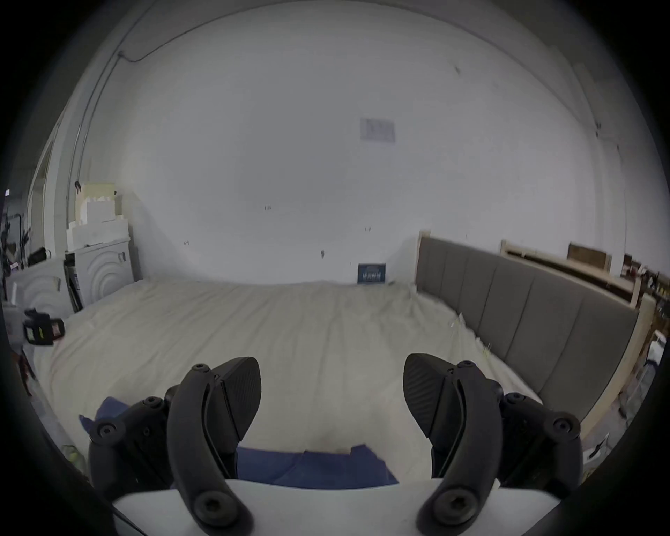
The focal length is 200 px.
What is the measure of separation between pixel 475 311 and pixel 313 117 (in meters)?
1.32

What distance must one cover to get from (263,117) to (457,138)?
4.333ft

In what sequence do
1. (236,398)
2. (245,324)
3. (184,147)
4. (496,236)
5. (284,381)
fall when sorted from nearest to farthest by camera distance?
1. (236,398)
2. (284,381)
3. (245,324)
4. (184,147)
5. (496,236)

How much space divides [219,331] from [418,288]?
1.01m

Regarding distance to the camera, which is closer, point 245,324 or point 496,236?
point 245,324

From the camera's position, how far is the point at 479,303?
1.815 feet

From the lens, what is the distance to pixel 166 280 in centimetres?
108.0

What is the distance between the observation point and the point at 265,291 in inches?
41.00

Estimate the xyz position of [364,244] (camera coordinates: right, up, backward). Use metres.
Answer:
(0.182, 0.146, -1.199)

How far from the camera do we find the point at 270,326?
2.246 feet

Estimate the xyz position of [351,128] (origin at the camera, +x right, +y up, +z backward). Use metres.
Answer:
(0.098, 0.859, -1.016)

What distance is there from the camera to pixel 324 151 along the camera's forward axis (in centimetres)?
105.1

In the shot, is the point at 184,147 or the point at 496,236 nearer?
the point at 184,147

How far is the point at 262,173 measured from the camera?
41.96 inches

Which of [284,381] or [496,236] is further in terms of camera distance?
[496,236]

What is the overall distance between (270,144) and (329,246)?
2.439 feet

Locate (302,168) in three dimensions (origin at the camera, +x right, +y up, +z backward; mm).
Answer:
(-197, 597, -1071)

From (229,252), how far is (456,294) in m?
1.28

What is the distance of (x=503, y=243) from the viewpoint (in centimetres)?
121.2

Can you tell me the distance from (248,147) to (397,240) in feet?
3.64

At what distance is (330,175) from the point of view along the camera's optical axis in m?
1.09

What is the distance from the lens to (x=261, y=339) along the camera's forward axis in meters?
0.60

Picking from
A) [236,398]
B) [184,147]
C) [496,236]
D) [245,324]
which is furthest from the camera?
[496,236]
